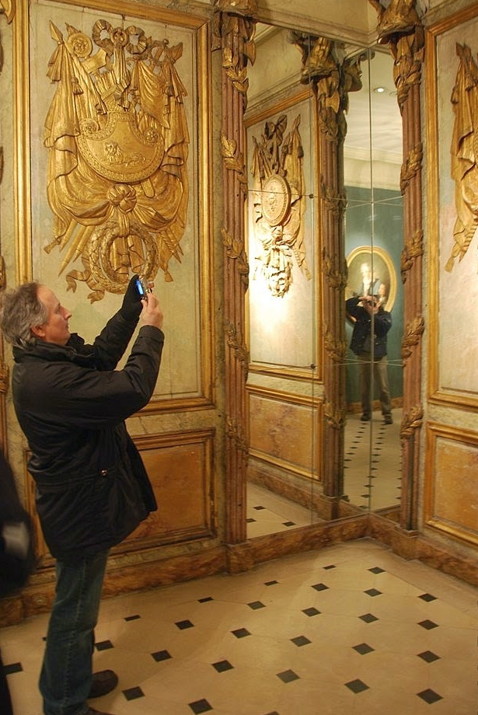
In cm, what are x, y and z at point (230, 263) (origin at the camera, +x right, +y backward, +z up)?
(-5, -401, 58)

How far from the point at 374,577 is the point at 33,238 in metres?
2.84

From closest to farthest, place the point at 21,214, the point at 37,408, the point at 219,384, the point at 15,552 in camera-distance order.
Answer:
the point at 15,552 < the point at 37,408 < the point at 21,214 < the point at 219,384

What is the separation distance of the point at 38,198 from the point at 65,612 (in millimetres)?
2136

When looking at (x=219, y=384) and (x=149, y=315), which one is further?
(x=219, y=384)

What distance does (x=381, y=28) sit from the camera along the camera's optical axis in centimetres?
415

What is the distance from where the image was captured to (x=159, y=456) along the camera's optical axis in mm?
3935

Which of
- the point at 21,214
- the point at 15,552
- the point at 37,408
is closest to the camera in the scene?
the point at 15,552

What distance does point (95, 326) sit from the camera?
369cm

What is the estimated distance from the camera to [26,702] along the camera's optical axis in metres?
2.79

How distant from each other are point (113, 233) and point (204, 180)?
667 mm

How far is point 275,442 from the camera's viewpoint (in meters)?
4.39

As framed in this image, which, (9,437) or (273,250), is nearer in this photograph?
(9,437)

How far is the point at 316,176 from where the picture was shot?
4367 mm

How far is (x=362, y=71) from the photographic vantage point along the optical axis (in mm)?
4480

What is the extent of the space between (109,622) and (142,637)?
248 mm

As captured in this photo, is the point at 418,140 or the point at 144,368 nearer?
the point at 144,368

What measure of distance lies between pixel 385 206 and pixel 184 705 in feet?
10.7

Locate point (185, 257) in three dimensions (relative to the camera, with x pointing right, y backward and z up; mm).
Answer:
(-324, -3934, 603)

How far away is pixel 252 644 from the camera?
10.7 feet

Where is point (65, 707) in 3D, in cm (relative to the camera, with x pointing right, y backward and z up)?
(-67, -253, -136)

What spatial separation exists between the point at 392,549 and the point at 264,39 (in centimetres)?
344

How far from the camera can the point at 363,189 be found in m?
4.53
